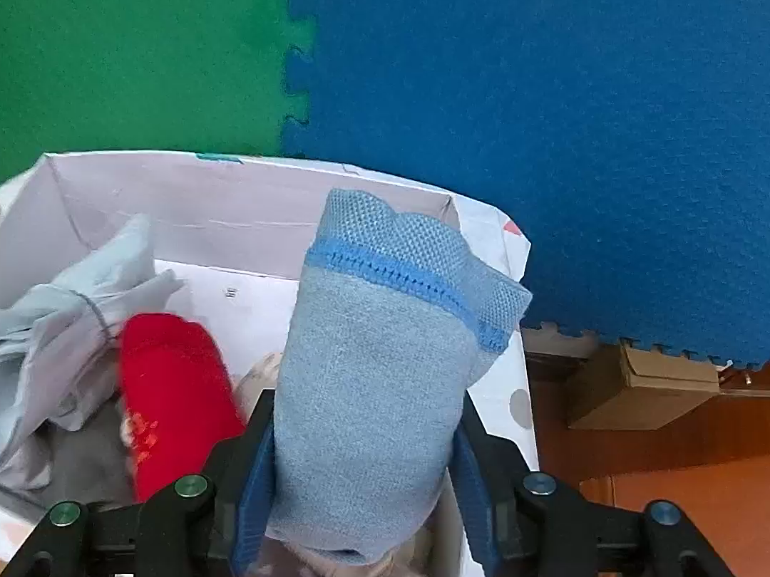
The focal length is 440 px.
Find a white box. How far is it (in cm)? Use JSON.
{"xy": [238, 211], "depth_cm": 28.1}
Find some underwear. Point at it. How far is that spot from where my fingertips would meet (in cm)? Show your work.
Where the fingertips would meet: at (367, 408), depth ≈ 12.9 cm
Underwear: at (381, 375), depth ≈ 9.1 cm
Forward = object depth - fingertip depth = 9.1 - 12.9 = -3.8 cm
Right of the fingertips ≈ 0.2 cm
Down from the fingertips ≈ -1.8 cm
Straight-line distance = sqrt(forward^2 + right^2 + down^2) = sqrt((-3.8)^2 + 0.2^2 + (-1.8)^2) = 4.2 cm
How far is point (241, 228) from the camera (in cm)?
29.3
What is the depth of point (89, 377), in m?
0.198
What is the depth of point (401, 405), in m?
0.092
